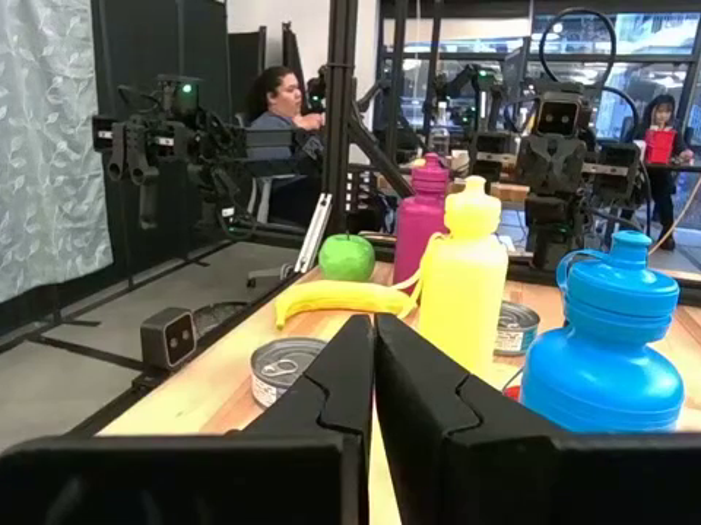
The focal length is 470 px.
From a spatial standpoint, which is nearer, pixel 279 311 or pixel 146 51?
pixel 279 311

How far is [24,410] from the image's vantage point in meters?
1.69

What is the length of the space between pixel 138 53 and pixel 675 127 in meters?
4.34

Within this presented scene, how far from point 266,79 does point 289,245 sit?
1.61m

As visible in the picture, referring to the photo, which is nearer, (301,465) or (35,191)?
(301,465)

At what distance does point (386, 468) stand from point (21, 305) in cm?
245.6

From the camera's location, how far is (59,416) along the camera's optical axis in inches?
66.17

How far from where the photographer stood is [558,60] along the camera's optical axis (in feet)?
14.53

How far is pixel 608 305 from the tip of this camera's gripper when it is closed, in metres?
0.15

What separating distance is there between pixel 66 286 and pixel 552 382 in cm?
271.1

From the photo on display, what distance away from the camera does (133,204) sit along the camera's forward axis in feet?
9.18

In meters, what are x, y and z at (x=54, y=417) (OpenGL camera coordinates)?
(-1.065, -0.560, -1.670)

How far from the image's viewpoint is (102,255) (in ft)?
8.57

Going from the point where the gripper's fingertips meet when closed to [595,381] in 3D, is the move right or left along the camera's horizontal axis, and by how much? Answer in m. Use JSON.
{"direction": "right", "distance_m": 0.106}

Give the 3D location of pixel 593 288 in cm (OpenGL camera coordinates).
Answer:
(11.2, -1.2, -22.2)

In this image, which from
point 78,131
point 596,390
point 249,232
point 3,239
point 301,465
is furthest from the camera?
point 78,131

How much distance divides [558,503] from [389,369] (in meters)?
0.05

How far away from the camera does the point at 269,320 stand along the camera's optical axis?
1.875ft

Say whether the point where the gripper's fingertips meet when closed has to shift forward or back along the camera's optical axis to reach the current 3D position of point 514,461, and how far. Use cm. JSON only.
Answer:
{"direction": "back", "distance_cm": 6.7}

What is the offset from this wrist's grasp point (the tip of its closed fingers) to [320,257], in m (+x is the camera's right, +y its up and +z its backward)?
(-0.051, 0.025, -0.572)

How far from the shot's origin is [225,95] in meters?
3.50

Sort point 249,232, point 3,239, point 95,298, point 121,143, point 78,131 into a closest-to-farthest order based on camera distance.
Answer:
1. point 121,143
2. point 249,232
3. point 3,239
4. point 78,131
5. point 95,298

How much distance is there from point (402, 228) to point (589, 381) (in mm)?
417

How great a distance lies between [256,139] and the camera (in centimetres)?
91.7

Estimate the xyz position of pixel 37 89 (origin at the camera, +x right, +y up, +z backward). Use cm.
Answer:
(-143.7, 79.4, -211.3)

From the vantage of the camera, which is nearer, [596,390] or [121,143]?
[596,390]

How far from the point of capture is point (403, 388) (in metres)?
0.08
